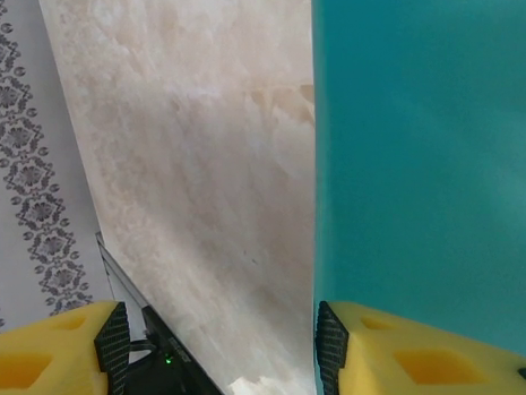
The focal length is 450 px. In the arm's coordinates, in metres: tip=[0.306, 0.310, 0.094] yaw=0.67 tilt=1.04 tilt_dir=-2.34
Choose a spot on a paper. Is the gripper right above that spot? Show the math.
Paper: pixel (447, 105)
Spot straight below the gripper: (465, 199)
Gap right in the image ≈ -0.014 m
Gap up in the image ≈ 0.025 m
Image right, in the arm's axes = (cos(yaw), sin(yaw)) = (cos(0.67), sin(0.67)) = (0.784, 0.621)
Image up, in the arm's axes = (-sin(yaw), cos(yaw)) = (-0.621, 0.784)
Move = gap right · image right + gap up · image up = -0.014 · (0.784, 0.621) + 0.025 · (-0.621, 0.784) = (-0.027, 0.011) m
Target = tip + move = (0.306, 0.310) + (-0.027, 0.011) = (0.279, 0.321) m
Length of the move = √((-0.027)² + 0.011²) = 0.029 m
Lined up (within 0.02 m)? 0.029 ≥ 0.02, so no
